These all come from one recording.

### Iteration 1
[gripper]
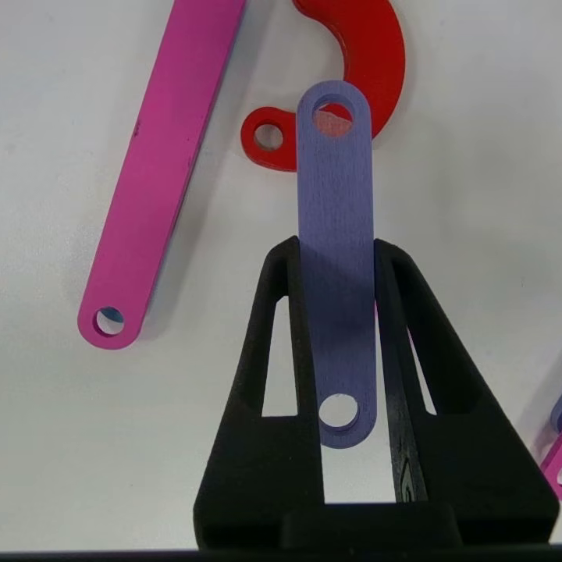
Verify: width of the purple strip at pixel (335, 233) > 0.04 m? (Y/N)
N

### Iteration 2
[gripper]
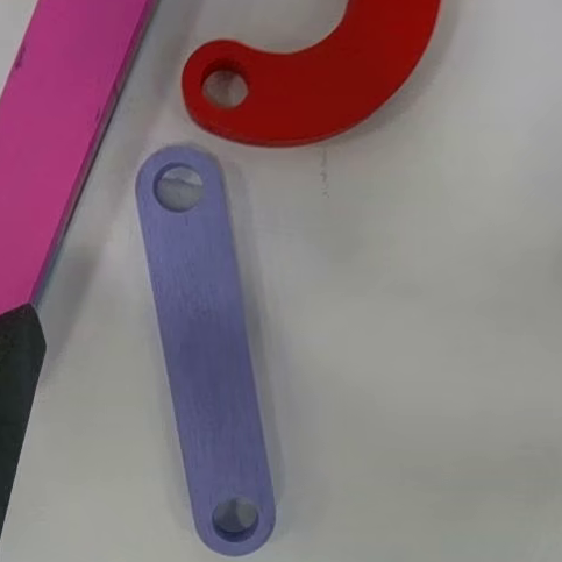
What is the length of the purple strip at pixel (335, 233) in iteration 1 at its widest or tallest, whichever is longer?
At its longest, the purple strip at pixel (335, 233) in iteration 1 measures roughly 0.089 m.
